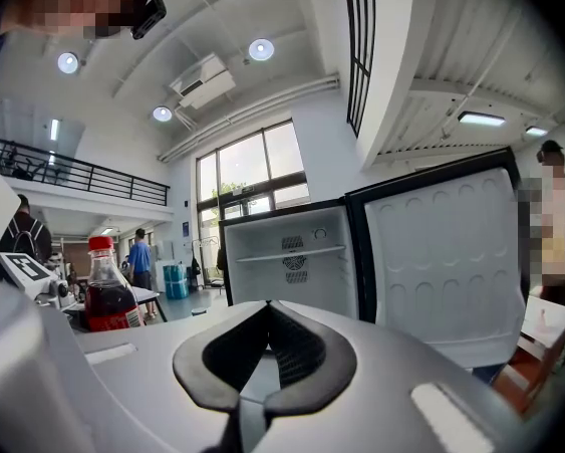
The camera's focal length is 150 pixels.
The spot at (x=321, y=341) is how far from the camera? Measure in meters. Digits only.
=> 0.057
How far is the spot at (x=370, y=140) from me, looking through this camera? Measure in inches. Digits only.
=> 79.8
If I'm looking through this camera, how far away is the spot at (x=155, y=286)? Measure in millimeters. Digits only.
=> 3624
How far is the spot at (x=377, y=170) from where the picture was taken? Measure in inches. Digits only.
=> 110.8
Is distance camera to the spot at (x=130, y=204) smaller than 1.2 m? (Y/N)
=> N
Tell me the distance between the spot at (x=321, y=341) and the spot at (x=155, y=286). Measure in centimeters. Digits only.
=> 565.5
